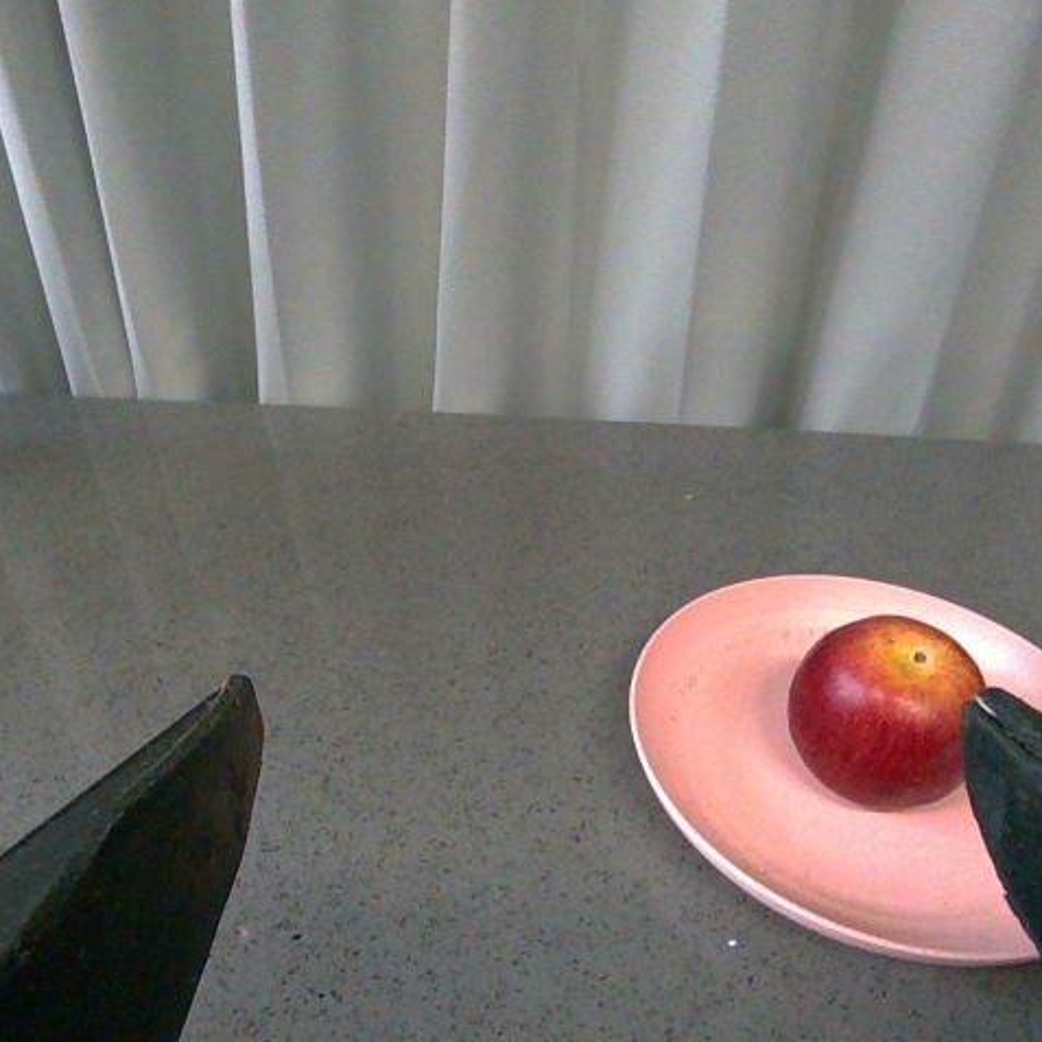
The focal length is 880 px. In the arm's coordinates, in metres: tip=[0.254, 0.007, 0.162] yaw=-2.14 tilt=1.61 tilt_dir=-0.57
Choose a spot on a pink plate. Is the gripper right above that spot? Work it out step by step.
Pink plate: at (765, 813)
Spot straight below the gripper: below the picture
Gap right in the picture ≈ 0.102 m
Gap up in the picture ≈ 0.198 m
Picture right, in the arm's axes = (cos(yaw), sin(yaw)) = (cos(-2.14), sin(-2.14)) = (-0.539, -0.842)
Picture up, in the arm's axes = (-sin(yaw), cos(yaw)) = (0.842, -0.539)
Move = gap right · picture right + gap up · picture up = 0.102 · (-0.539, -0.842) + 0.198 · (0.842, -0.539) = (0.112, -0.193) m
Target = tip + move = (0.254, 0.007) + (0.112, -0.193) = (0.366, -0.186) m
Distance to move = √(0.112² + (-0.193)²) = 0.223 m
Lined up (within 0.02 m)? 0.223 ≥ 0.02, so no
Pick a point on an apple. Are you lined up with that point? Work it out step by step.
Apple: at (881, 691)
Spot straight below the gripper: below the picture
Gap right in the picture ≈ 0.140 m
Gap up in the picture ≈ 0.201 m
Picture right, in the arm's axes = (cos(yaw), sin(yaw)) = (cos(-2.14), sin(-2.14)) = (-0.539, -0.842)
Picture up, in the arm's axes = (-sin(yaw), cos(yaw)) = (0.842, -0.539)
Move = gap right · picture right + gap up · picture up = 0.140 · (-0.539, -0.842) + 0.201 · (0.842, -0.539) = (0.094, -0.226) m
Target = tip + move = (0.254, 0.007) + (0.094, -0.226) = (0.348, -0.219) m
Distance to move = √(0.094² + (-0.226)²) = 0.245 m
Lined up (within 0.02 m)? 0.245 ≥ 0.02, so no
